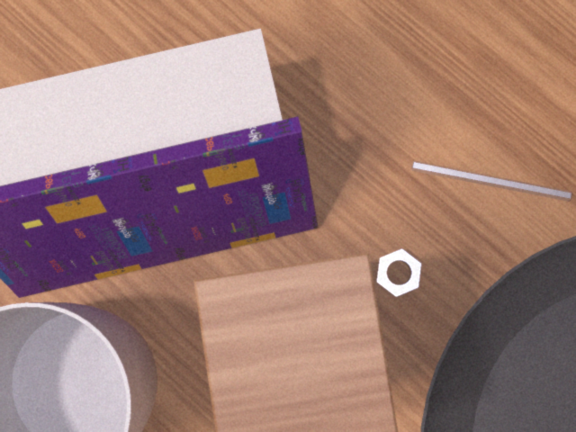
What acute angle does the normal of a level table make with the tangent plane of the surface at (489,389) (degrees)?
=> About 90 deg
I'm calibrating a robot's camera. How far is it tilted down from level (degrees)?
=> About 85 deg
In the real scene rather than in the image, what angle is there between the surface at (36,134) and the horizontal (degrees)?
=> About 0 deg
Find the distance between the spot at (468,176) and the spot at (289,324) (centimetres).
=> About 17.7 cm
